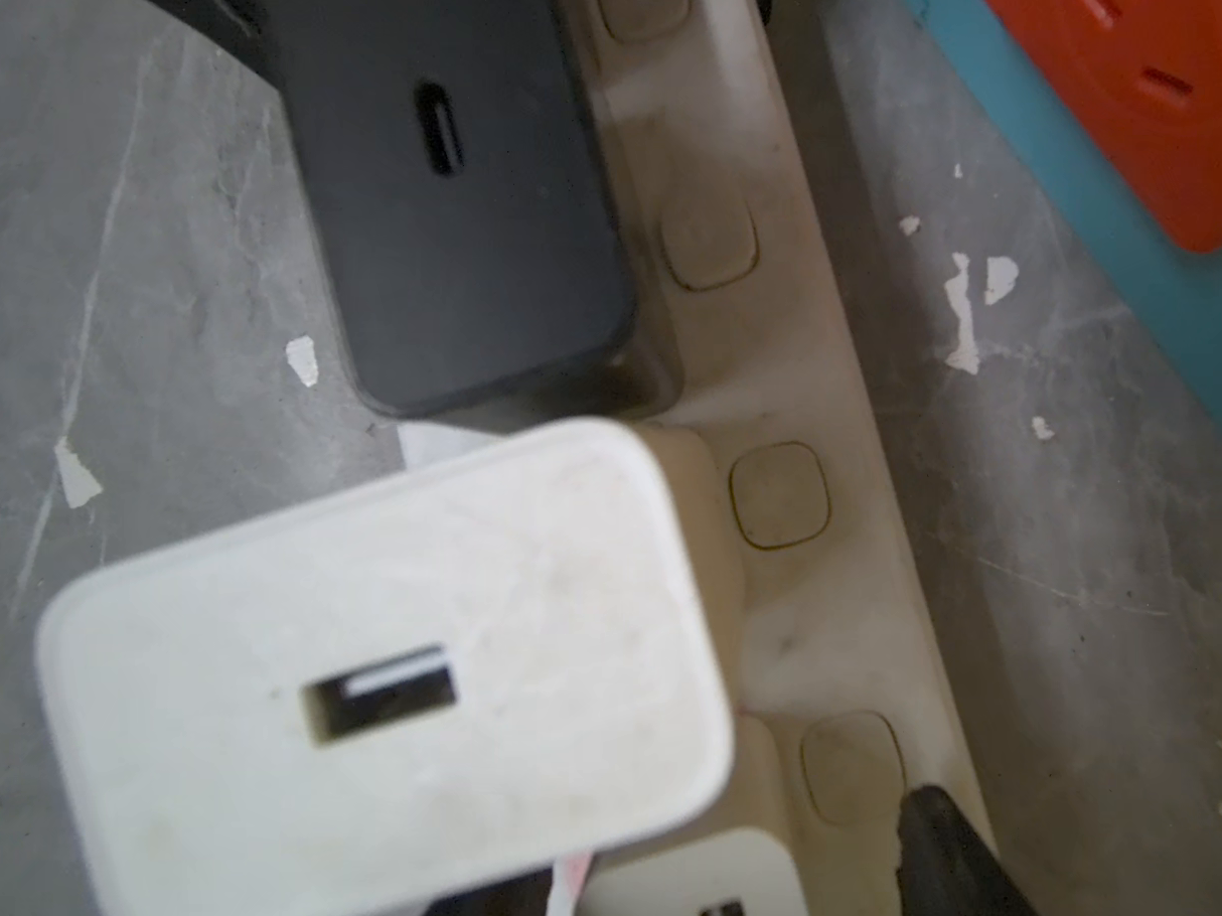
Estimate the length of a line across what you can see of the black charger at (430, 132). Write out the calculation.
True span ~ 2.8 cm
Opposite edges: (300, 166), (586, 93)
Span in pixels = sqrt((586 - 300)**2 + (166 - 93)**2) = 295 px
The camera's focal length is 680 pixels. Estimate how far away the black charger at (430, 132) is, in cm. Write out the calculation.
Distance from the camera = focal length * true span / span in pixels = 680 * 2.8 / 295 = 6.5 cm
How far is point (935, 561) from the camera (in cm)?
13.8
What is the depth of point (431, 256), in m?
0.06
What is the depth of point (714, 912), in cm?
7.6
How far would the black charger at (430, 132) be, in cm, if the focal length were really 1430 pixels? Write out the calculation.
Distance from the camera = focal length * true span / span in pixels = 1430 * 2.8 / 295 = 13.6 cm
